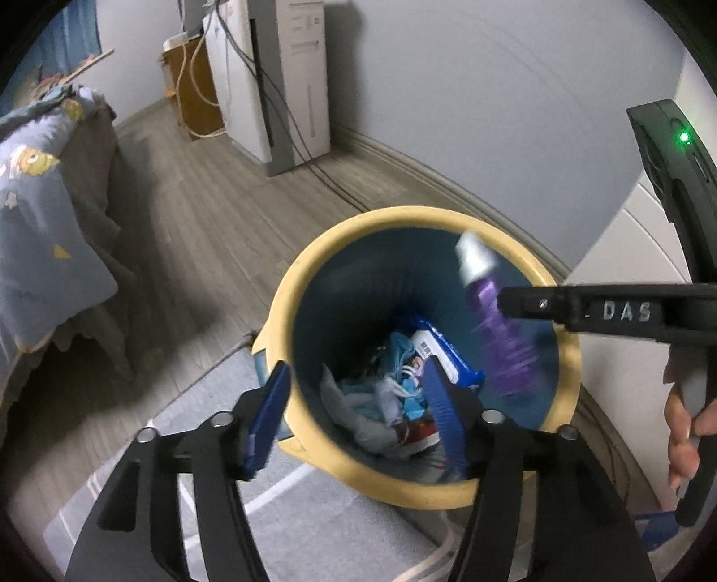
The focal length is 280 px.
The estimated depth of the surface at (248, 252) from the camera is 57.9 cm.
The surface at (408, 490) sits 13.2 cm from the camera.
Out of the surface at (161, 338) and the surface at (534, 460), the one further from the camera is the surface at (161, 338).
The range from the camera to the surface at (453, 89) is 43.4 cm.
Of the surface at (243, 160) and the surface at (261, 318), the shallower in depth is the surface at (261, 318).
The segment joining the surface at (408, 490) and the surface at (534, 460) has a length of 10.2 cm.
